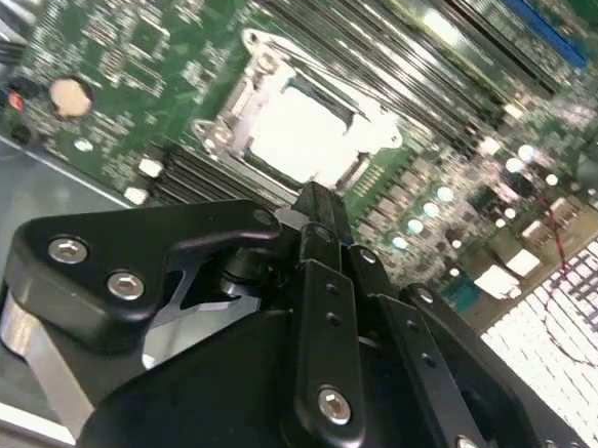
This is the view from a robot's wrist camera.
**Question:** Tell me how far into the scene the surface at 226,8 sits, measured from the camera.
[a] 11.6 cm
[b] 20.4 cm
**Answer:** b

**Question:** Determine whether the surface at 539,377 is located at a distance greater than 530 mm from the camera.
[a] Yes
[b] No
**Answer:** b

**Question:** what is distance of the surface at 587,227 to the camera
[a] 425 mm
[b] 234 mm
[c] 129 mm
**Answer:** b

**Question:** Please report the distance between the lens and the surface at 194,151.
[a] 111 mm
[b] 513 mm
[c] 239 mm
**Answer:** c

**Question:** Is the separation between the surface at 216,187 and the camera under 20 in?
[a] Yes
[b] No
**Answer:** a

